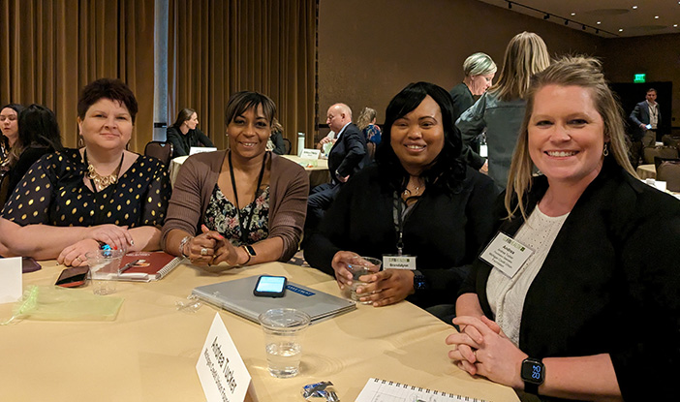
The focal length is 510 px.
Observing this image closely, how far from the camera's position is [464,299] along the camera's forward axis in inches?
56.3

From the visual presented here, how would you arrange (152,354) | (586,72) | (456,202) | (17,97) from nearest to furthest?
(152,354) → (586,72) → (456,202) → (17,97)

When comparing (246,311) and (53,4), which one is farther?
(53,4)

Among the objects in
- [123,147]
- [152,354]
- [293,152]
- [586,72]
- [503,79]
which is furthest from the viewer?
[293,152]

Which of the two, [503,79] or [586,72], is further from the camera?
[503,79]

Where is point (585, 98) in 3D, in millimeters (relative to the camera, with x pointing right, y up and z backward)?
(574, 240, -1203)

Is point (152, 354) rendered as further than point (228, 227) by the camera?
No

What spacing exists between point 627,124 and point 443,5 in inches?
391

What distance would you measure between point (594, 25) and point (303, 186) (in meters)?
13.3

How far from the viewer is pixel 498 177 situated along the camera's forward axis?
3098 millimetres

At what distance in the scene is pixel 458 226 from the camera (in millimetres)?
1821

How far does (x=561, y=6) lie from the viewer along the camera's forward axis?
10875 millimetres

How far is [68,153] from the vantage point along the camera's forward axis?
213 cm

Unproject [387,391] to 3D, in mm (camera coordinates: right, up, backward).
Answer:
(83, -331, -892)

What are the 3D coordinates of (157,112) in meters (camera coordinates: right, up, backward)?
(-2.64, 1.27, -7.43)

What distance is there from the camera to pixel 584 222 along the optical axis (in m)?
1.15

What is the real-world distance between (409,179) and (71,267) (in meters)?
1.19

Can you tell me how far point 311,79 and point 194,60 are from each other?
2.06 metres

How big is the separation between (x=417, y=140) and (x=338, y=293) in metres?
0.69

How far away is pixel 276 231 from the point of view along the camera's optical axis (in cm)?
212

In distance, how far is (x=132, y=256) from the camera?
175cm

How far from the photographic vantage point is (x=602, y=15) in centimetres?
1173

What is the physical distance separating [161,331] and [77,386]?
0.87 feet
